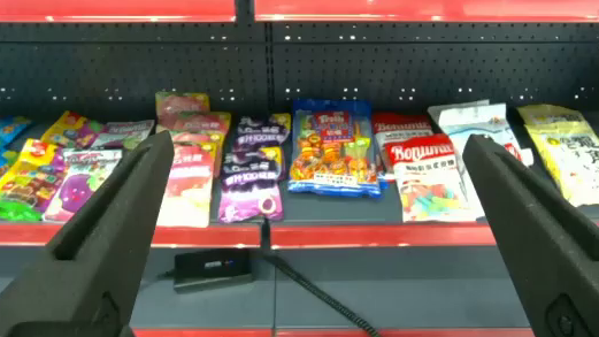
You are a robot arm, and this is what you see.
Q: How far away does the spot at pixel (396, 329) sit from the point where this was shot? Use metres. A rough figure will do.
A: 0.91 metres
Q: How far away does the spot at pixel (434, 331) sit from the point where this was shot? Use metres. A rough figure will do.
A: 0.92 metres
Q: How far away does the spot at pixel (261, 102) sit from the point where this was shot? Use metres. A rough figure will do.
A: 0.79 metres
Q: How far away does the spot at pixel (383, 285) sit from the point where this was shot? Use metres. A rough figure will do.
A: 0.97 metres
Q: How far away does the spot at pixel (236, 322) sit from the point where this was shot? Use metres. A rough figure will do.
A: 0.89 metres
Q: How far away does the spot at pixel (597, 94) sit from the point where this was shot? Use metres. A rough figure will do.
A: 0.82 metres
